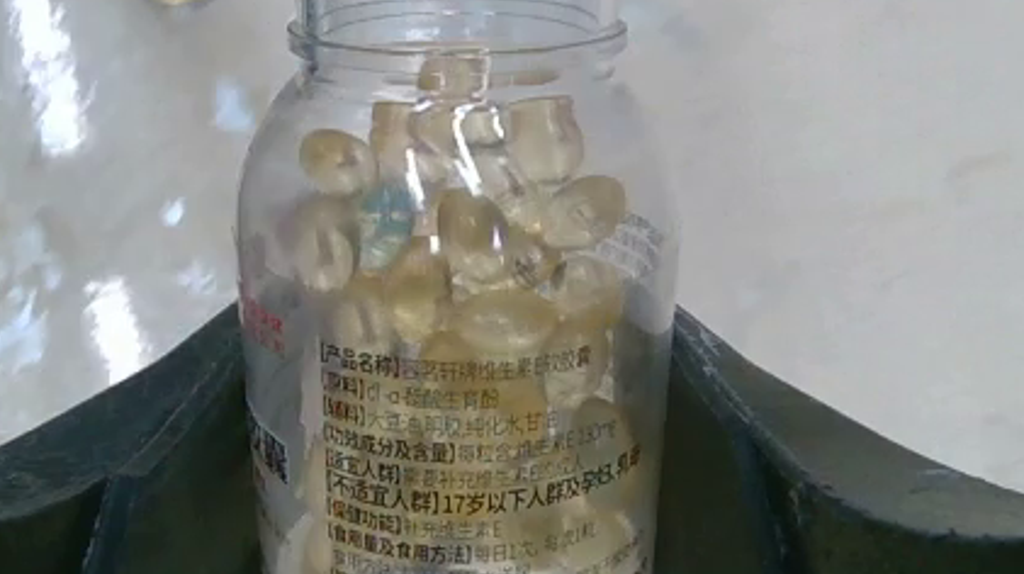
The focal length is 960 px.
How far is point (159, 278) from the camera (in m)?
0.373
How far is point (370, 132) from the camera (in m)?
0.091
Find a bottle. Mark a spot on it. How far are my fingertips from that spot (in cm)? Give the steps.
Where the fingertips would meet: at (460, 307), depth ≈ 14.9 cm
Bottle: at (458, 227), depth ≈ 9.0 cm
Ahead = object depth - fingertip depth = 9.0 - 14.9 = -5.9 cm
Right of the fingertips ≈ 0.0 cm
Down from the fingertips ≈ -1.5 cm
Distance = sqrt(ahead^2 + right^2 + down^2) = sqrt((-5.9)^2 + 0.0^2 + (-1.5)^2) = 6.1 cm
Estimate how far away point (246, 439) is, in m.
0.108
